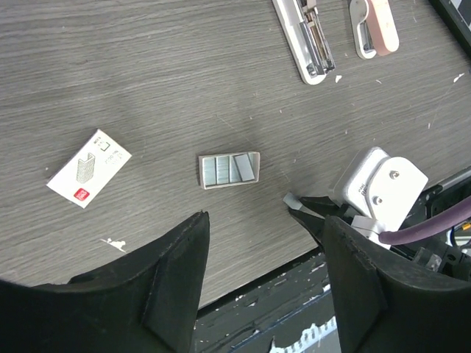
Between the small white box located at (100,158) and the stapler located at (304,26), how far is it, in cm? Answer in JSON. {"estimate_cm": 21.0}
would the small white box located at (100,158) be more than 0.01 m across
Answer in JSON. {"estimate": true}
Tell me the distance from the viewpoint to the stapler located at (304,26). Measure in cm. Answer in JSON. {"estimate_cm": 29.3}
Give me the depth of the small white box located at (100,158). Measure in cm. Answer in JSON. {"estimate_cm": 23.8}
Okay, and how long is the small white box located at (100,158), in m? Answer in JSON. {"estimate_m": 0.053}
